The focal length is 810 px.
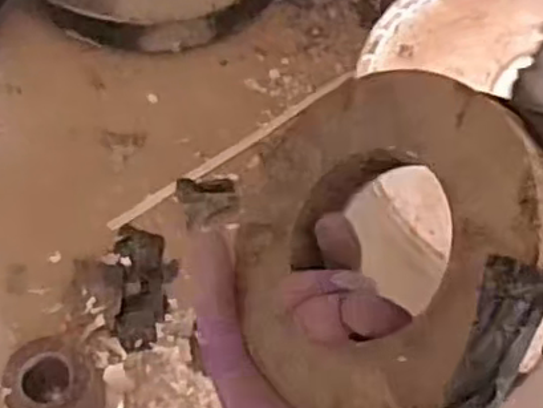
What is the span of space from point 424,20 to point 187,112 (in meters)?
0.483

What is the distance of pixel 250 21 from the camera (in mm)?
1079

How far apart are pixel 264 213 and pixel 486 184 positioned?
4.47 inches

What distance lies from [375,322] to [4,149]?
784 millimetres

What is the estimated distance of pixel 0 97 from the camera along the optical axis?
1036 mm

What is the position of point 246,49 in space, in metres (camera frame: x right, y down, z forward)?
(-0.033, -0.203, 1.062)

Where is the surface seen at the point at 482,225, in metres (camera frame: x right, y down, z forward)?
(0.078, 0.008, 0.300)

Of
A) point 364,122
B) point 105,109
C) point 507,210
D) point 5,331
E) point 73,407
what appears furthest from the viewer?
point 105,109

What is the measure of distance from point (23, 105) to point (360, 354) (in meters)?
0.816

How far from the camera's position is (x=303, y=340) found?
33.9 cm

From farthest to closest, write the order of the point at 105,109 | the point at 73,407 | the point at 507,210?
the point at 105,109 > the point at 73,407 > the point at 507,210

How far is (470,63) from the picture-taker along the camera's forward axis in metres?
0.569

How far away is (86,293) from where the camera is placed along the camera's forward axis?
91.4cm

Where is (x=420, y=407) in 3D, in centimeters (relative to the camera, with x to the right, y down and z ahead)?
(5.5, 7.5, 29.9)

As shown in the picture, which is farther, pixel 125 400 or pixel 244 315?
pixel 125 400

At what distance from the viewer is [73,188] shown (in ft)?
3.186

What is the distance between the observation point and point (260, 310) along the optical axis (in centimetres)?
36.5

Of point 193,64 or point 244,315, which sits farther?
point 193,64

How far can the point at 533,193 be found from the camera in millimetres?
290

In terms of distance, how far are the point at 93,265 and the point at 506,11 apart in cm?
55.0

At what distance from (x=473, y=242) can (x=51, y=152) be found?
78.4cm

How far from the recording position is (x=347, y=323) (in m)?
0.330

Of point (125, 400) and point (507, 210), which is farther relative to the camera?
point (125, 400)
